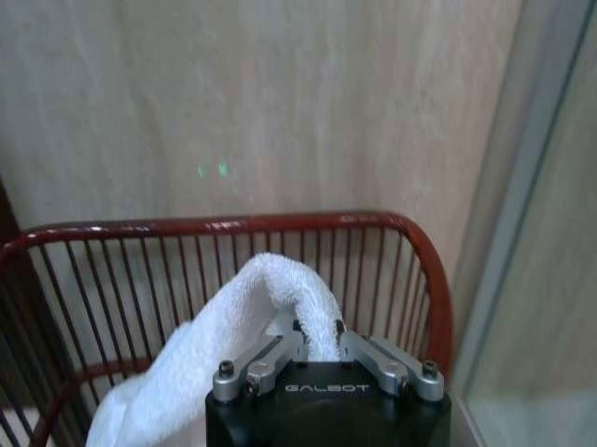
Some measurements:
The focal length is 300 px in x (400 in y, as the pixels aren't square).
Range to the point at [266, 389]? About 4.9 inches
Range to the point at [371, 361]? About 5.4 inches
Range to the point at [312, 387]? About 5.0 inches
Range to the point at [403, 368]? About 5.0 inches
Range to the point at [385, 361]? About 5.2 inches
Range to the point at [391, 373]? About 4.9 inches
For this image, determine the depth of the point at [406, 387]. About 4.8 inches
